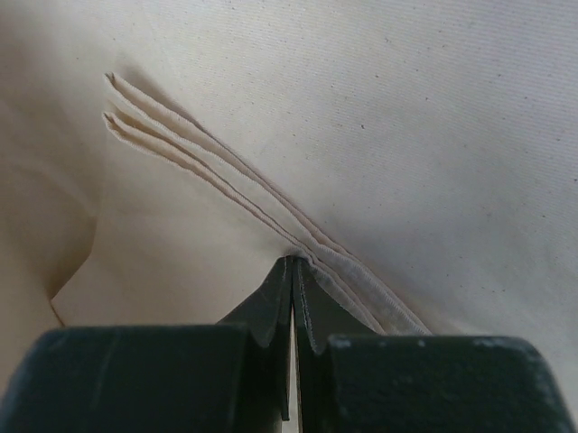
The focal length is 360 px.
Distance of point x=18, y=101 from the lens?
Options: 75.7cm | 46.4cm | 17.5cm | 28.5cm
17.5cm

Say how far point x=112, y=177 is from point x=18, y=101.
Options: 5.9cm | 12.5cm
5.9cm

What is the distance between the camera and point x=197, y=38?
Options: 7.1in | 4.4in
4.4in

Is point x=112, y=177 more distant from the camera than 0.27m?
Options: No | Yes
No

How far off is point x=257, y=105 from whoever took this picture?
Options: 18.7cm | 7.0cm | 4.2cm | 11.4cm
11.4cm

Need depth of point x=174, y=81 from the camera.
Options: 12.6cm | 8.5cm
12.6cm

